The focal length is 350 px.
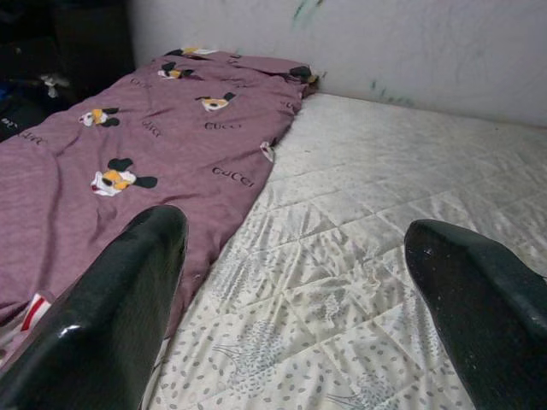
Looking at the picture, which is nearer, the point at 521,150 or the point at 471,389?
the point at 471,389

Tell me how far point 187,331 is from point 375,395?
0.250m

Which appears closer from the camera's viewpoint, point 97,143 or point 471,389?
point 471,389

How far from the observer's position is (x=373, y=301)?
0.529 metres

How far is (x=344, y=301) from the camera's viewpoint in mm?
526

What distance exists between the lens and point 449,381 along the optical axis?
0.435 m

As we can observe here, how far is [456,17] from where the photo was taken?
1.108 m

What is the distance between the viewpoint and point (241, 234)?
0.632m

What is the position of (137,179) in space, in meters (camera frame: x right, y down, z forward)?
(-0.284, -0.052, 0.715)

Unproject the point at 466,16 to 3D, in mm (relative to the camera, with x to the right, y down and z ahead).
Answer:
(605, -599, 1102)

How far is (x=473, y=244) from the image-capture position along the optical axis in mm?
75

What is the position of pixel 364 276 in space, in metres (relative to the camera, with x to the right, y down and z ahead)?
(0.145, 0.117, 0.572)

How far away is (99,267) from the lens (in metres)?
0.067

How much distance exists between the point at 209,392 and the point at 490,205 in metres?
0.703

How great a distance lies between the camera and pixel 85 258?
1.734 feet

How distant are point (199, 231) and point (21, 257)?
26.4 centimetres

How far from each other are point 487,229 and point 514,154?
1.450ft

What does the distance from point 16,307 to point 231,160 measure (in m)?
0.506

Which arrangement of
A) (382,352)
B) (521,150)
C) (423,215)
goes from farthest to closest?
(521,150)
(423,215)
(382,352)

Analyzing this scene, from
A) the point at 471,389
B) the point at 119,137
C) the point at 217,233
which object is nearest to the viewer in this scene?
the point at 471,389

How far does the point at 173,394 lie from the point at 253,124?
70.9cm

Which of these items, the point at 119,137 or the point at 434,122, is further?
the point at 434,122

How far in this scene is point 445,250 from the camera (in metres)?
0.082
